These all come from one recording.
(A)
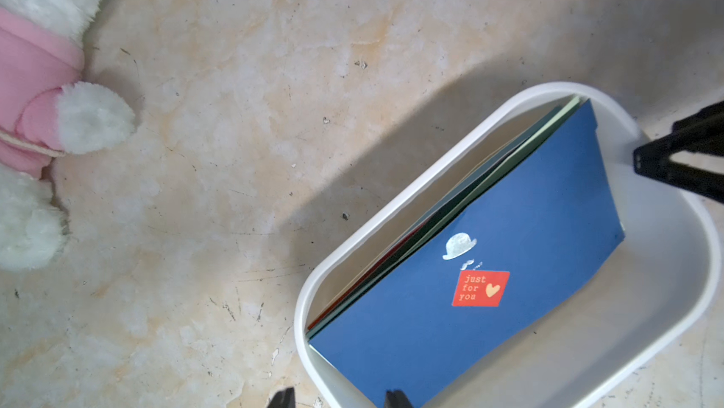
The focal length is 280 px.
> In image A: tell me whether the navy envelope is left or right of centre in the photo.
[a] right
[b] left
a
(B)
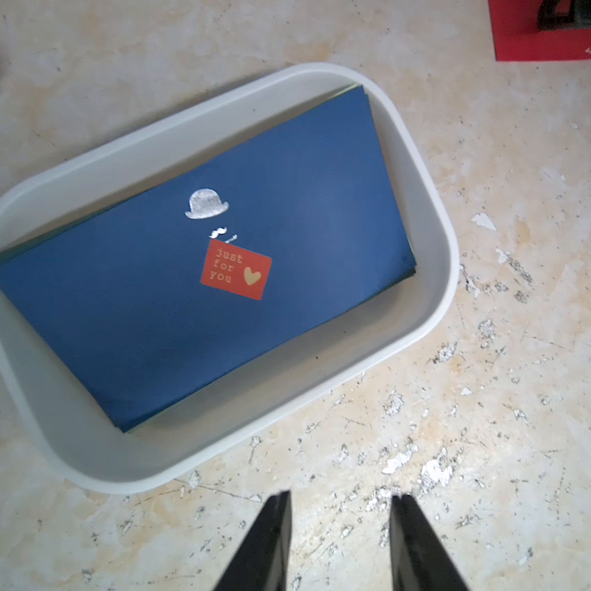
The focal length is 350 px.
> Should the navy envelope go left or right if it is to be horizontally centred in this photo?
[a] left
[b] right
b
